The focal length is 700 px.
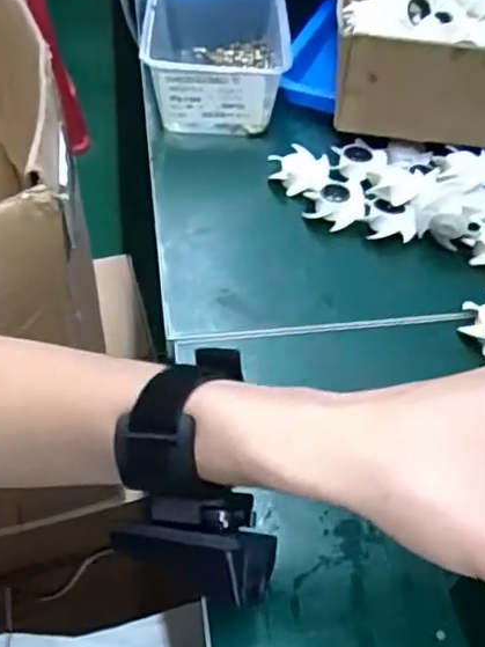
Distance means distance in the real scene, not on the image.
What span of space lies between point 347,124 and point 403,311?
0.160 metres

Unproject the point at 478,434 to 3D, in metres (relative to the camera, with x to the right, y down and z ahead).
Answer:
(0.077, 0.036, 0.225)

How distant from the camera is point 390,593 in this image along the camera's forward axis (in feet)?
1.060

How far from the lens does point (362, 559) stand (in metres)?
0.335

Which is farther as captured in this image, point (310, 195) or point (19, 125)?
point (19, 125)

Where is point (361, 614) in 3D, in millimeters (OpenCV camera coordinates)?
(56, 135, 317)

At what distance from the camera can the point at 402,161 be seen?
0.526 metres

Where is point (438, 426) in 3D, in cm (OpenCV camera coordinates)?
(6.6, 3.5, 23.2)

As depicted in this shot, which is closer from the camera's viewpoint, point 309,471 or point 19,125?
point 309,471

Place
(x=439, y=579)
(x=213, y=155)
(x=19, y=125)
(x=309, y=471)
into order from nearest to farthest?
(x=309, y=471), (x=439, y=579), (x=213, y=155), (x=19, y=125)

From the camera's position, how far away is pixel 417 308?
1.465ft

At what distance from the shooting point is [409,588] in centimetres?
32.5

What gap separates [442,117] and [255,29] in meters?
0.241

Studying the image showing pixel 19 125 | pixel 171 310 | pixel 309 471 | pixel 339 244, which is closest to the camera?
pixel 309 471

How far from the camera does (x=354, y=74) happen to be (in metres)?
0.494

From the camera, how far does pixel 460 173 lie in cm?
49.9

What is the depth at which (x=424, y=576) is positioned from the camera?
0.328 metres

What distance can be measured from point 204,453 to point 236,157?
0.356m

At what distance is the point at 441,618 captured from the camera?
315mm

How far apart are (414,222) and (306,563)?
0.833 ft

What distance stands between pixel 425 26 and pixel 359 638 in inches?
17.66

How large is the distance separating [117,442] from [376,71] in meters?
0.336

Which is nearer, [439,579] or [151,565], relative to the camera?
[439,579]
